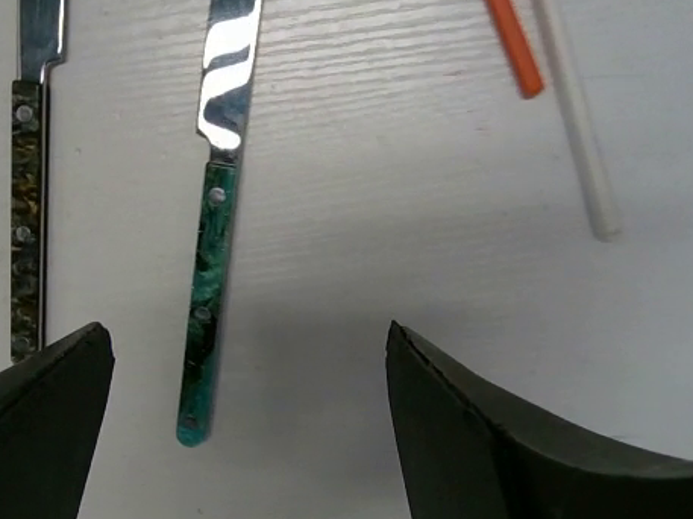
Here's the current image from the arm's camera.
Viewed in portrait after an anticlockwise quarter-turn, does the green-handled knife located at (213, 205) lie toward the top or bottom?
bottom
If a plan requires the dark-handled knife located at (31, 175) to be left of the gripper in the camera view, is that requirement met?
yes
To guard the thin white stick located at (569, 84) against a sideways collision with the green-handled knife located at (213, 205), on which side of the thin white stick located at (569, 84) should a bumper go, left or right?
left
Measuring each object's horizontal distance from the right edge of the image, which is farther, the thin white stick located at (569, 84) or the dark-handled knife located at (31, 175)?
the dark-handled knife
